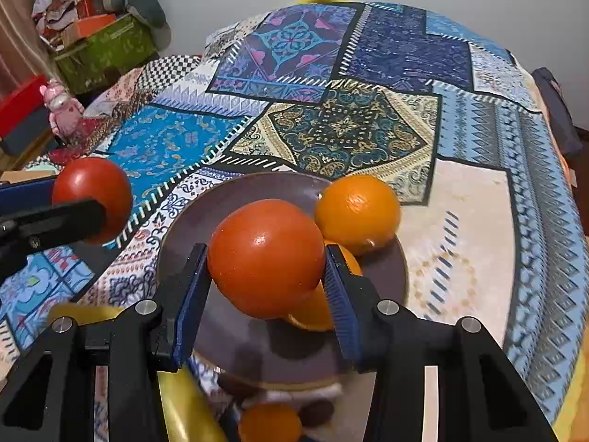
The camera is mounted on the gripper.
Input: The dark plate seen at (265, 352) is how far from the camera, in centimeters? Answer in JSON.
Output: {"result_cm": 16.9}
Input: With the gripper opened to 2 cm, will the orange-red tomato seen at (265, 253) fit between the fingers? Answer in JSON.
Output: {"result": false}
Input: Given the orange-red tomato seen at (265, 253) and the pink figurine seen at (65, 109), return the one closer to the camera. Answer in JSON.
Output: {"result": "orange-red tomato"}
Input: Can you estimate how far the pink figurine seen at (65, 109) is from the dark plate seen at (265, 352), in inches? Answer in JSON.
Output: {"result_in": 37.8}
